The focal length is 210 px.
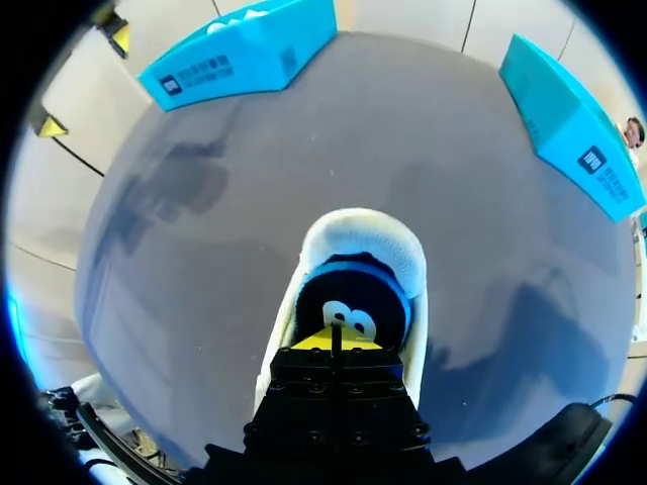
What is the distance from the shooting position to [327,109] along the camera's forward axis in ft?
0.766

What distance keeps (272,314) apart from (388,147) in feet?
0.681

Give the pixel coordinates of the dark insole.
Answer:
(355, 297)

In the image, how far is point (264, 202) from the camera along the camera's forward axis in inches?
8.09

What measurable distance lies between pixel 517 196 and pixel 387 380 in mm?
254

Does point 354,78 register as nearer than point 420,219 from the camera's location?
No

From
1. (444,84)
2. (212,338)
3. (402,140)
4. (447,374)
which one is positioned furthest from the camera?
(444,84)

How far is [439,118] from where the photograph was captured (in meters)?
0.219

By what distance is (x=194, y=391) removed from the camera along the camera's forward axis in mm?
160

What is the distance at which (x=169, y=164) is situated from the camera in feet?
0.806

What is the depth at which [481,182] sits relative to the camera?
19.2 cm

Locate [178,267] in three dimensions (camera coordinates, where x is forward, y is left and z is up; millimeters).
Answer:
(198, 187, -22)

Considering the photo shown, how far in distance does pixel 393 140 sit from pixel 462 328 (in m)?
0.207

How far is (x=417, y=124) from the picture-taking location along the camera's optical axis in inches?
8.54

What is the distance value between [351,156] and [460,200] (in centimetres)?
12.3

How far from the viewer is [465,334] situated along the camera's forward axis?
0.157 metres

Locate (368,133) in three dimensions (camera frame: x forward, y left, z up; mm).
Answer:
(217, -35, 131)

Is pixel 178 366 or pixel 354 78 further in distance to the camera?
pixel 354 78
